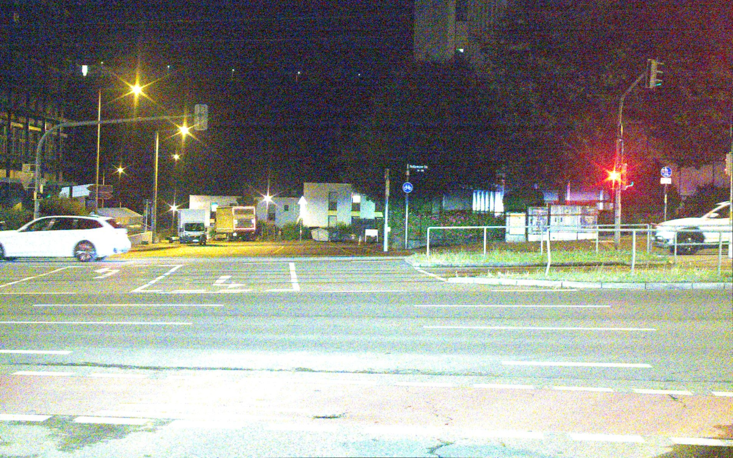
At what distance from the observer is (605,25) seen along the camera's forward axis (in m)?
52.2

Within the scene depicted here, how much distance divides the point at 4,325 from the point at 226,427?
8609 millimetres

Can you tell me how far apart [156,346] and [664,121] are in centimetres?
4657

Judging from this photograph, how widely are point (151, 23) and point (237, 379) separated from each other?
17.1 m

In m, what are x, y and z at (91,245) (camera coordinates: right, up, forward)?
(-8.30, -0.65, 39.85)

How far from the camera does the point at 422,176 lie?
58.8 metres

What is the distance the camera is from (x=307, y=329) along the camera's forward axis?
16.6 meters

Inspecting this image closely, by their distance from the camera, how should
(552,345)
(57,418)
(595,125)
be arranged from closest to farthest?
1. (57,418)
2. (552,345)
3. (595,125)

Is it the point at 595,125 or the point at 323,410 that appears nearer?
the point at 323,410

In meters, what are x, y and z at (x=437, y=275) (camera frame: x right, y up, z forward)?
(1.60, -1.12, 28.69)

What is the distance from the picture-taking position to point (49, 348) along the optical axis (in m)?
14.2

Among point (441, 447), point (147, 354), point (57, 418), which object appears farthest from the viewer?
point (147, 354)

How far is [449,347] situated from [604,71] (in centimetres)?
3978

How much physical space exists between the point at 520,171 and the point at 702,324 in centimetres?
3614

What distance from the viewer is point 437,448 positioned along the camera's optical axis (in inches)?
343

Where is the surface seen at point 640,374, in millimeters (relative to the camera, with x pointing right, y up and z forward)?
(2725, -1469, 12920)

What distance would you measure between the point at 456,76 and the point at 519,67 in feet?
20.1

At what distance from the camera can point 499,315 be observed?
62.0ft

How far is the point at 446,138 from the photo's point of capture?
190 ft

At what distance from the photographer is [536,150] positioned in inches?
2131

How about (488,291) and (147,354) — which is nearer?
(147,354)

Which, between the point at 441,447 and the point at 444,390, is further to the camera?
the point at 444,390

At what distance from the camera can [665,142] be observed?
6197 cm
